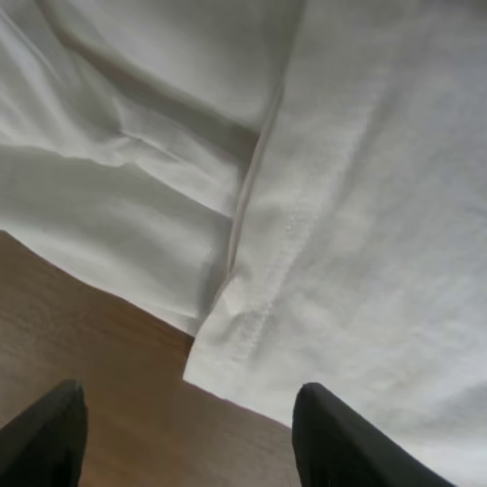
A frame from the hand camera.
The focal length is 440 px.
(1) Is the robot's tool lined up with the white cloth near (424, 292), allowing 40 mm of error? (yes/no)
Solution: no
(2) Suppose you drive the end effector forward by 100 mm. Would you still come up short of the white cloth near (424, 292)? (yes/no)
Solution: no
